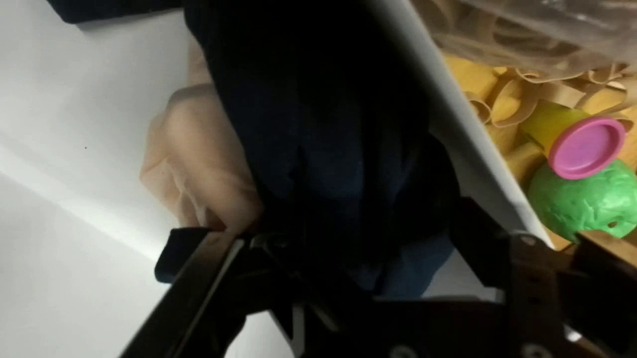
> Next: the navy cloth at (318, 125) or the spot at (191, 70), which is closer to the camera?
The navy cloth at (318, 125) is in front.
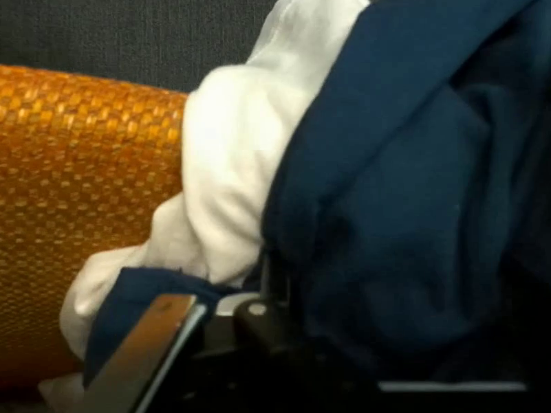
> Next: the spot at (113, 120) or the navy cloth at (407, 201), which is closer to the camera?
The navy cloth at (407, 201) is in front.
